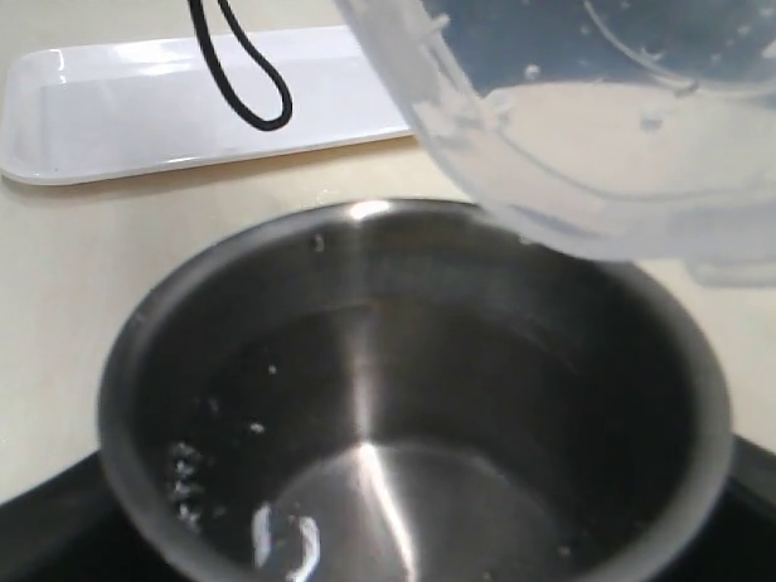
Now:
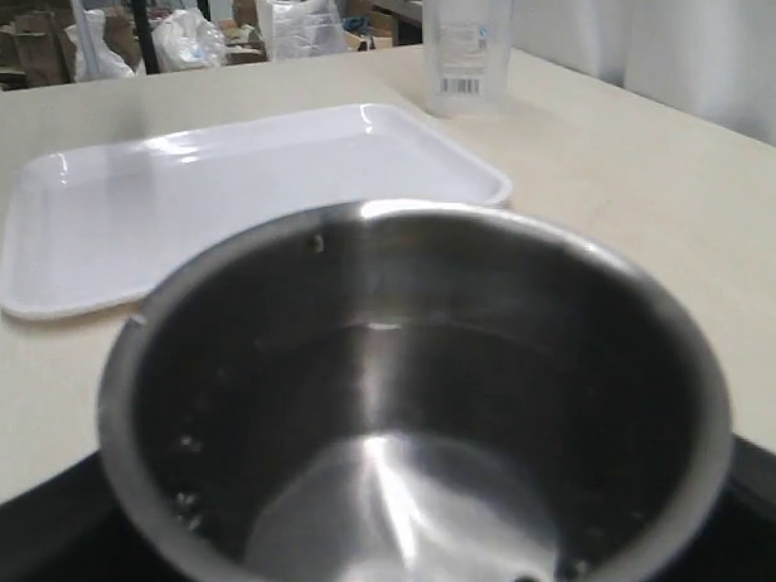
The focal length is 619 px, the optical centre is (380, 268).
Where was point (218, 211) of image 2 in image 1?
[218, 110]
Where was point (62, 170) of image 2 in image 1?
[60, 67]
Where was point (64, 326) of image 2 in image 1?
[65, 195]
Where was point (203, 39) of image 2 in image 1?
out of view
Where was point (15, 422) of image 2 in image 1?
[19, 269]
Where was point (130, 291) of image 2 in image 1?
[132, 166]
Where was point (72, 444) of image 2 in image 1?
[76, 290]
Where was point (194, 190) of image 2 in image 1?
[194, 91]
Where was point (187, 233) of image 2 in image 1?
[186, 127]
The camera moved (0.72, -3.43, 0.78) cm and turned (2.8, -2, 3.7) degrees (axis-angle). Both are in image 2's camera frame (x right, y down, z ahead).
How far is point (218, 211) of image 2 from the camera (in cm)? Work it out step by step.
Same point in image 1: (218, 110)
Lens distortion: small
With the camera's turn undone = (218, 110) rotated by (-2.8, 2, -3.7) degrees = (234, 153)
Disparity in y = 153 − 211 = -58 px
Pixels from centre = 153 − 268 = -115 px
Depth = (focal length × move down − pixels from centre × move ahead) ÷ disparity = (619 × (-3.43) − (-115) × 0.78) ÷ (-58) = (-2123.17 − (-89.7)) ÷ (-58) = -2033.47 ÷ (-58) = 35.1 cm
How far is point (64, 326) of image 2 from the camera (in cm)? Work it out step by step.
Same point in image 1: (65, 195)
Lens distortion: small
With the camera's turn undone = (65, 195) rotated by (-2.8, 2, -3.7) degrees = (90, 246)
Disparity in y = 246 − 326 = -80 px
Pixels from centre = 246 − 268 = -22 px
Depth = (focal length × move down − pixels from centre × move ahead) ÷ disparity = (619 × (-3.43) − (-22) × 0.78) ÷ (-80) = (-2123.17 − (-17.16)) ÷ (-80) = -2106.01 ÷ (-80) = 26.3 cm
